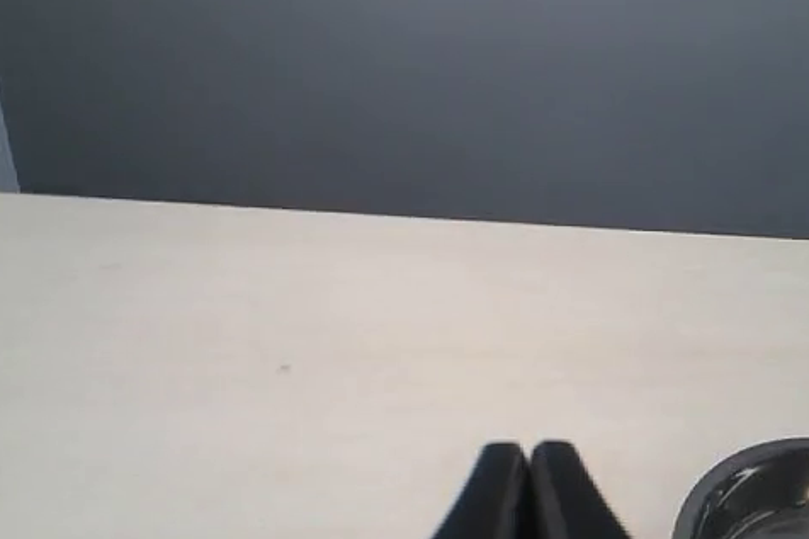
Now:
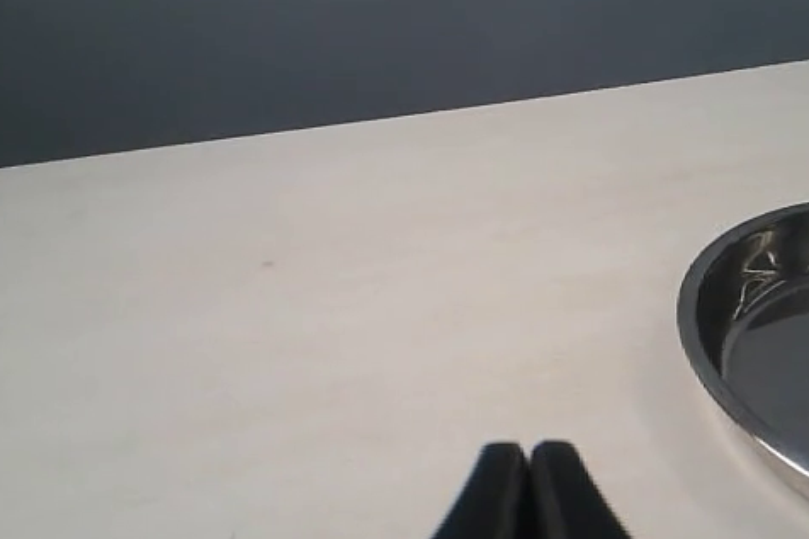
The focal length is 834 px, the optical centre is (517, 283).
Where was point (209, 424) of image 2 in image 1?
out of view
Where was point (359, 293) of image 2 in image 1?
[366, 424]
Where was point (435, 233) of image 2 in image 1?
[451, 368]
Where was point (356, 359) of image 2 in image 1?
[350, 505]
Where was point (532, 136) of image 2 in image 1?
[563, 271]
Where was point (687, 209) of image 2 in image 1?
[697, 395]
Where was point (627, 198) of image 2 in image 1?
[642, 367]
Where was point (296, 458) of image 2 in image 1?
out of view
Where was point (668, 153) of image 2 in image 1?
[690, 322]
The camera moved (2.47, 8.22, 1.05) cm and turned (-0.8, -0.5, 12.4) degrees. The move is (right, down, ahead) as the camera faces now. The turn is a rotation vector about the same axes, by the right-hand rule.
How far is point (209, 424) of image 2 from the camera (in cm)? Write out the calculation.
In image 1: out of view, so can't triangulate
Depth ≈ 37.7 cm
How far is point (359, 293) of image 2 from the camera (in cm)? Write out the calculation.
In image 1: (366, 424)
Lens distortion: small
Corrected for the turn = (366, 424) rotated by (0.8, 0.5, -12.4) degrees = (406, 440)
Shift in y = 440 − 293 = 147 px
Pixels from centre = 440 − 283 = 157 px
Depth = (focal length × move down − pixels from centre × move ahead) / shift = (834 × 8.22 − 157 × 1.05) / 147 = (6855.48 − 164.85) / 147 = 6690.63 / 147 = 45.5 cm
